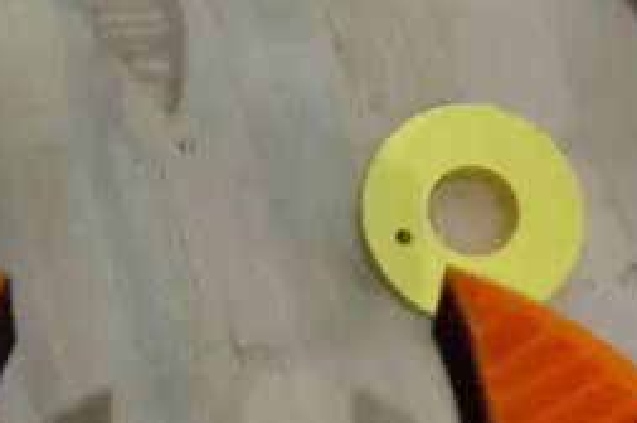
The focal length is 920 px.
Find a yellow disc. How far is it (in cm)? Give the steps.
Location: (477, 139)
Edge pixels: (360, 217), (580, 192)
Apparent size = sqrt((580 - 360)**2 + (217 - 192)**2) = 221 px
Actual size ~ 8.8 cm
Distance from the camera = focal length * actual size / apparent size = 920 * 8.8 / 221 = 36.6 cm
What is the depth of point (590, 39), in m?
0.39
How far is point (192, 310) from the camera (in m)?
0.37
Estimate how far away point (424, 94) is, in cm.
38.8
